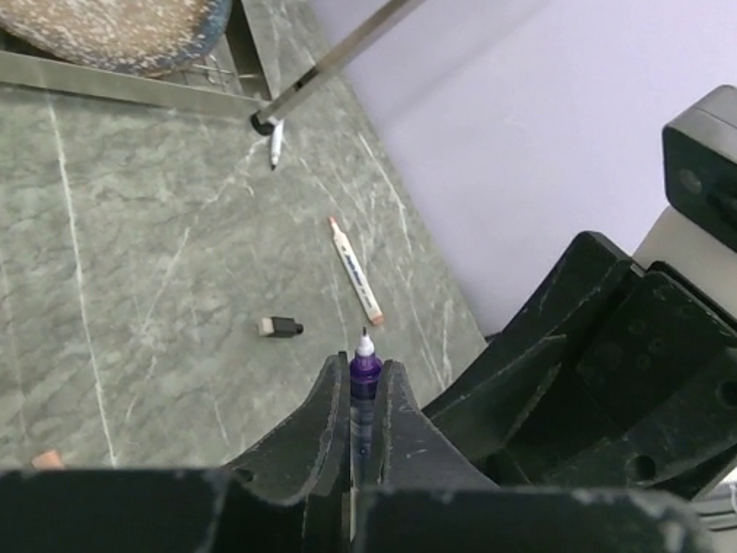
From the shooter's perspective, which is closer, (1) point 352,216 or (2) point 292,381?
(2) point 292,381

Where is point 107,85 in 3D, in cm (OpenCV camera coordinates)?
(-17.1, -12.5, 38.6)

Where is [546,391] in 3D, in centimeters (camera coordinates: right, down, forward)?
(6.7, 4.3, 20.9)

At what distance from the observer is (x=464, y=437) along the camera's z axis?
0.204 m

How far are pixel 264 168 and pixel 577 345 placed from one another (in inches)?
15.06

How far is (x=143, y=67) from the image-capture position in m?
0.399

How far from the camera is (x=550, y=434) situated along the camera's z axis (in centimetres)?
20.3

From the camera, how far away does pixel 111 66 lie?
37.9cm

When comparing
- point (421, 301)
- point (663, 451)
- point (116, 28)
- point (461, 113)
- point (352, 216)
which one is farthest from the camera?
point (461, 113)

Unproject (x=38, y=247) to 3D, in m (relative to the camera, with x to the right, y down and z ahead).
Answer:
(-0.190, -0.017, 0.337)

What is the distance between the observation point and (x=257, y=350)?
1.411 feet

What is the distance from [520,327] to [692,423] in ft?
0.202

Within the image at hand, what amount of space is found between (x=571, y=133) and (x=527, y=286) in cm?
19.6

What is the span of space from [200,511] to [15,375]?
32.0 cm

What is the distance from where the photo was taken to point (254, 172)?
50.7cm

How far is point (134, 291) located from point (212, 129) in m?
0.175

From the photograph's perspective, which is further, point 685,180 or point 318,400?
point 685,180

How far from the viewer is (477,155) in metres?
0.709

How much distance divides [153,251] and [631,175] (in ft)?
1.671

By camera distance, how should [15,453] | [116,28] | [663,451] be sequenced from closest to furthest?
[663,451], [15,453], [116,28]

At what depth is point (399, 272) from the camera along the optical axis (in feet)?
2.052

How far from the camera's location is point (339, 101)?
0.670 m

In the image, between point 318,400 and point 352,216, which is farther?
point 352,216
